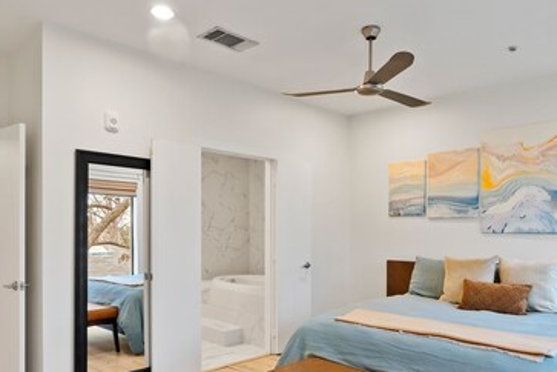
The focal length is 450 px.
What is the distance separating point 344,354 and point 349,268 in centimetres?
271

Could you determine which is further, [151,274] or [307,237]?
[307,237]

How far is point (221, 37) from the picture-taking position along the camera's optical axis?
3.44m

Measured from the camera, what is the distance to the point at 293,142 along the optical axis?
4.84m

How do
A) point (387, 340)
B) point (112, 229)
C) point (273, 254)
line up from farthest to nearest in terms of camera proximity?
1. point (273, 254)
2. point (112, 229)
3. point (387, 340)

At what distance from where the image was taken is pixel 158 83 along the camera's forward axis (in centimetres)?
381

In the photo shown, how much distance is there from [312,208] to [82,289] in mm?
2544

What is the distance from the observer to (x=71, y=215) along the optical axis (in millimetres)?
3262

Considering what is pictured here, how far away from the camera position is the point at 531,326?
2.69m

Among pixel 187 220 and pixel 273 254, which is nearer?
pixel 187 220

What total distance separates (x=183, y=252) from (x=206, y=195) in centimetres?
279

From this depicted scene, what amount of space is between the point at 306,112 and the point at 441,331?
3024 millimetres

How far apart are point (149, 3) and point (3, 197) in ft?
5.52

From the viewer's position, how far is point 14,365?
305cm

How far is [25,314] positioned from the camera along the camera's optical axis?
315cm

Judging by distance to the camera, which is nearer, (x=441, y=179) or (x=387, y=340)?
(x=387, y=340)

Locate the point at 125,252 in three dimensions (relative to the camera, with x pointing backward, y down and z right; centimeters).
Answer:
(-362, 55, -122)

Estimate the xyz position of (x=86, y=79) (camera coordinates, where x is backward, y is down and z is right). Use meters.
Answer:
(-3.42, -0.74, -1.37)

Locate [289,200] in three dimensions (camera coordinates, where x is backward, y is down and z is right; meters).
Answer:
(-4.69, 0.17, 0.12)

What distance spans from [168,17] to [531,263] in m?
3.25

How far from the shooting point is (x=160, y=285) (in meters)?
3.57

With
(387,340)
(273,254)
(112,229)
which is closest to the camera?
(387,340)

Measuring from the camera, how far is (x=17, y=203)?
3.15 metres
